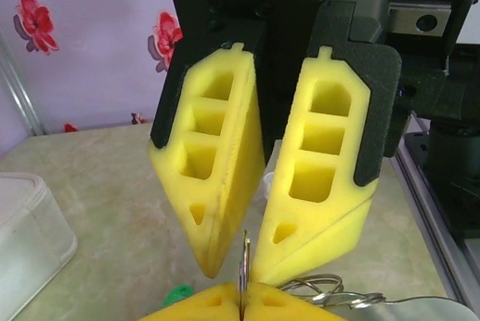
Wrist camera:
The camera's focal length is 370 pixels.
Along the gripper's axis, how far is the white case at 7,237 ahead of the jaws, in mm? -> About 190 mm, forward only.
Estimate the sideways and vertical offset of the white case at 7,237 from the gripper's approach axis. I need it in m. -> It's 0.220 m to the left and 0.152 m down.
